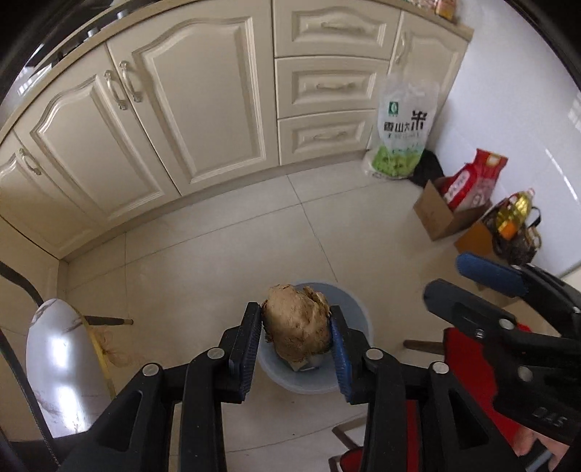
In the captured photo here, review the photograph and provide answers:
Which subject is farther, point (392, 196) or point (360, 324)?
point (392, 196)

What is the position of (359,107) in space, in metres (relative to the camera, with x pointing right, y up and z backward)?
(0.254, 0.562, -0.689)

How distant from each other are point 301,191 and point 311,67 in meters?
0.510

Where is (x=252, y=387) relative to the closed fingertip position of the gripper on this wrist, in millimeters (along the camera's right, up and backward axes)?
(-116, -361, -495)

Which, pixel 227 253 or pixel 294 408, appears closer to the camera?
pixel 294 408

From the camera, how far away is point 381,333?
2.268 feet

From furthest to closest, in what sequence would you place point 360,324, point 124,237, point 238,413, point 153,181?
point 124,237, point 153,181, point 238,413, point 360,324

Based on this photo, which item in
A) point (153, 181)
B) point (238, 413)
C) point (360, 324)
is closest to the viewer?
point (360, 324)

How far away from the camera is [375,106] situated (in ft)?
2.285

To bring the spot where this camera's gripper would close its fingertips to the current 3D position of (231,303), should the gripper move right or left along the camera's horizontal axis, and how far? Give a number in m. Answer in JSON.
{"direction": "left", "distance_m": 0.195}

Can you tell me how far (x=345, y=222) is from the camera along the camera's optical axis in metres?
0.864

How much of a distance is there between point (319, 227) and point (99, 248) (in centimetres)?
101.7

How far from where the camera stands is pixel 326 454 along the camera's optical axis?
0.525m

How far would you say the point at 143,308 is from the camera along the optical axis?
0.709 metres

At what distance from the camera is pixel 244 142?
709 millimetres

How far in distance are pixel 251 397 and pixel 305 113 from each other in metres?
0.935

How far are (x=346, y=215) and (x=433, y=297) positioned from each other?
80.8 centimetres

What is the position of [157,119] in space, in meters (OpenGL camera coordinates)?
(-0.383, 0.401, -0.491)

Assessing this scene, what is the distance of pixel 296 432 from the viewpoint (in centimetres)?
56.3

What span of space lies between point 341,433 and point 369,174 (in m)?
1.028

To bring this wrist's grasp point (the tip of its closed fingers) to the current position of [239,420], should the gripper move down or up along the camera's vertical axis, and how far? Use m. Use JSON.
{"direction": "down", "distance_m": 0.467}

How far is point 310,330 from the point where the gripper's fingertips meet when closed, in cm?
2.9

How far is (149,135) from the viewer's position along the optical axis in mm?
522

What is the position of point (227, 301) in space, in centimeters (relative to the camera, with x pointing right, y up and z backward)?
(-20.9, -14.1, -73.2)

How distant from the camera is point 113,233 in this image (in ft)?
2.643

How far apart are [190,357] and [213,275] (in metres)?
0.295

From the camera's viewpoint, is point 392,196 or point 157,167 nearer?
point 157,167
